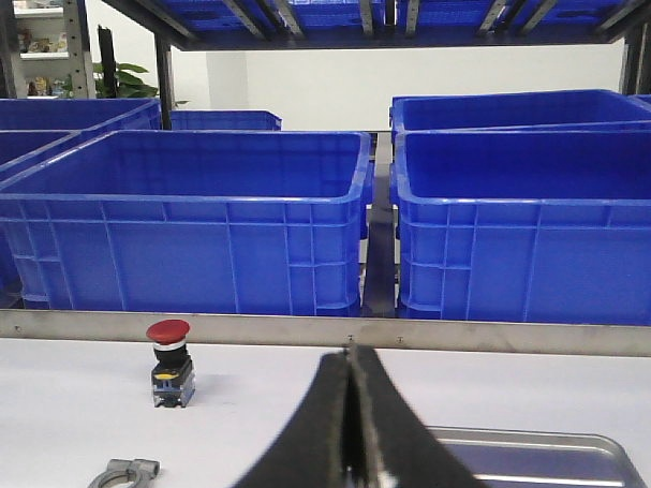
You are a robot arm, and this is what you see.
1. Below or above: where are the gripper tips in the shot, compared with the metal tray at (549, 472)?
In the shot, the gripper tips are above the metal tray at (549, 472).
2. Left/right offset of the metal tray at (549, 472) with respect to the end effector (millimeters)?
That's 156 millimetres to the right.
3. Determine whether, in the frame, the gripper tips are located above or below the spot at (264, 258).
The gripper tips appear below the spot at (264, 258) in the frame.
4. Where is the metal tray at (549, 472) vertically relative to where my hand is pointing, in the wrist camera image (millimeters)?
Looks like 235 millimetres down.
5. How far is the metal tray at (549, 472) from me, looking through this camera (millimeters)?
Estimated at 408 millimetres.
